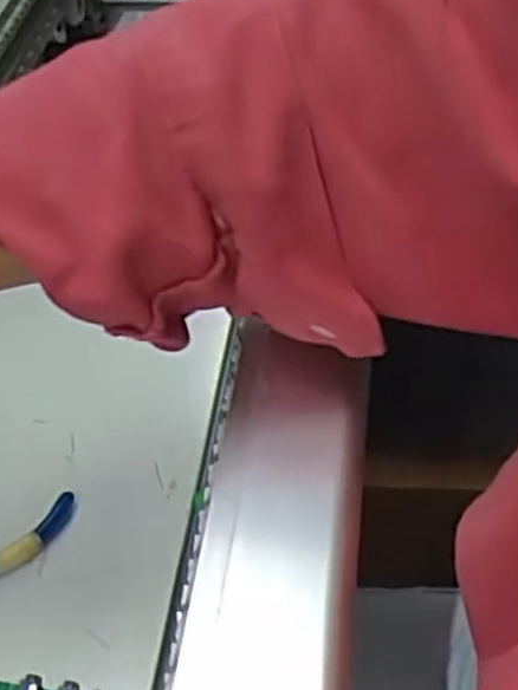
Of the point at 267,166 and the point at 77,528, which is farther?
the point at 77,528

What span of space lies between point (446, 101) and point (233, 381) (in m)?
0.13

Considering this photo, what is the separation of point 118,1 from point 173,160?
0.49 m

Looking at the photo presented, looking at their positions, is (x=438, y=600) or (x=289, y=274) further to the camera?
(x=438, y=600)

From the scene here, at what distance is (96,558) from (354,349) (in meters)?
0.18

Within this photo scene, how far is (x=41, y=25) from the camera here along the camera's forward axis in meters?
0.57

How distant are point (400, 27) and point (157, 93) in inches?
2.77

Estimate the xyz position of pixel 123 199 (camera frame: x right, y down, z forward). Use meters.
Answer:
(-0.040, -0.043, 0.262)

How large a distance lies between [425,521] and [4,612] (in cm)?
61.0

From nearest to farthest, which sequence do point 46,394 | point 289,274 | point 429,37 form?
point 429,37 < point 289,274 < point 46,394

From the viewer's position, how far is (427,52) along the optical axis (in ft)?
0.82

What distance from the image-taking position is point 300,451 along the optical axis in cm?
30.7

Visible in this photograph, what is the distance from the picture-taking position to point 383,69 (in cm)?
25.4

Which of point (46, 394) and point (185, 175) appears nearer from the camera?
point (185, 175)

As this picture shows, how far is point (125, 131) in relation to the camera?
10.23 inches

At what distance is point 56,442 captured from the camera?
456 millimetres

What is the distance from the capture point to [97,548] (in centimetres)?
41.1

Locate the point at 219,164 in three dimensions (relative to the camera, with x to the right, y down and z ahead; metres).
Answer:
(-0.012, -0.052, 0.258)

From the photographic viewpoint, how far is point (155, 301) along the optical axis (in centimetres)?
28.4

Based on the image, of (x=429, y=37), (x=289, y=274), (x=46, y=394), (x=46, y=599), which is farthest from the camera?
(x=46, y=394)

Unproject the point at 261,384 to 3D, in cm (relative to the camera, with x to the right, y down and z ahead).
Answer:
(0.1, 1.4, 32.2)

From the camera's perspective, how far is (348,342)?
0.979 feet

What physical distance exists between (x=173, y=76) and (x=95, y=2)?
0.46m
